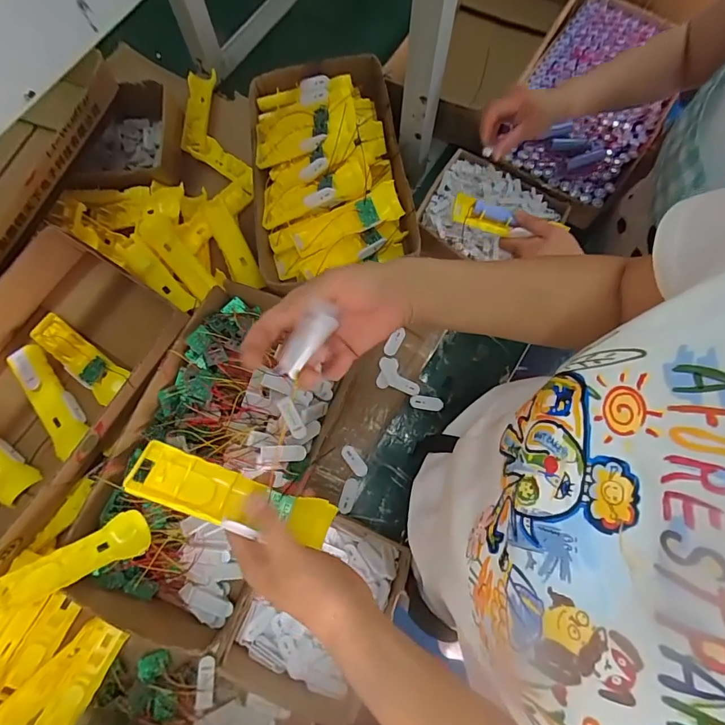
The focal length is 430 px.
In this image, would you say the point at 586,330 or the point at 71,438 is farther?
the point at 71,438

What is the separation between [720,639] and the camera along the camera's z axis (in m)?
0.155

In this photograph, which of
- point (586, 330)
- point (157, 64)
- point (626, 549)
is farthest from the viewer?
point (157, 64)

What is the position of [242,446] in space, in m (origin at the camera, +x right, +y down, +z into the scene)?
(-0.155, 0.109, 0.560)

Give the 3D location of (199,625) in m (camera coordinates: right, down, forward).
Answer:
(-0.203, 0.328, 0.539)

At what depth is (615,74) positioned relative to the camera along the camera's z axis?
50.4 centimetres

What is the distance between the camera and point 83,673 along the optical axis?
518 millimetres

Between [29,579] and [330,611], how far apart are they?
402 mm

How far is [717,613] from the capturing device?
15.8 cm

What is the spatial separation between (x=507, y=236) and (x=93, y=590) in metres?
0.664

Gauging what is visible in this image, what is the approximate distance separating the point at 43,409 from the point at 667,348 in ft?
2.143

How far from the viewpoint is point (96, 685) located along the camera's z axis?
517 millimetres

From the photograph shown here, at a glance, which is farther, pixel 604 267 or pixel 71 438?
pixel 71 438

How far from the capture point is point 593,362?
24.2 centimetres

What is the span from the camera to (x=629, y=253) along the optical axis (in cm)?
59.3

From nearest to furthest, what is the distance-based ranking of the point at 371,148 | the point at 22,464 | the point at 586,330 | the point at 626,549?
the point at 626,549
the point at 586,330
the point at 22,464
the point at 371,148

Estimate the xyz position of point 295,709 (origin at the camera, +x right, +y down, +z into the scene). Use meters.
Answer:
(-0.075, 0.391, 0.488)

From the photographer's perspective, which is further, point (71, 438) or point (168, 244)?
point (168, 244)

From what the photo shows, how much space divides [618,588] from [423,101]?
1.902 ft

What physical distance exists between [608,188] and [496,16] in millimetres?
366

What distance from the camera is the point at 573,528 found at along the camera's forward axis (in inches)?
8.42

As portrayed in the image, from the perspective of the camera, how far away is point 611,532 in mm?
201

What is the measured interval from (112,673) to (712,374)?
0.682 meters
